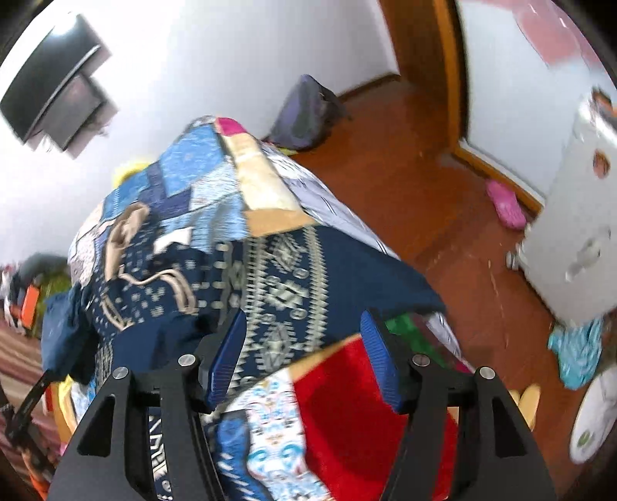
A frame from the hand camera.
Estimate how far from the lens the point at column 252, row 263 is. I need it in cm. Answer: Close to 25.1 centimeters.
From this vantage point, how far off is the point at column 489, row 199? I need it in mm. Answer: The point at column 489, row 199 sits about 749 millimeters away.
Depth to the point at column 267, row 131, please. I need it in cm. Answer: The point at column 267, row 131 sits about 147.0 centimeters away.
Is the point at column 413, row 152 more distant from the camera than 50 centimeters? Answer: yes
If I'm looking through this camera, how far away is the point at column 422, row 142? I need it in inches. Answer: Looks like 41.2 inches.
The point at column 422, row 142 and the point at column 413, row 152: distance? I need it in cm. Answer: approx 10.8 centimeters
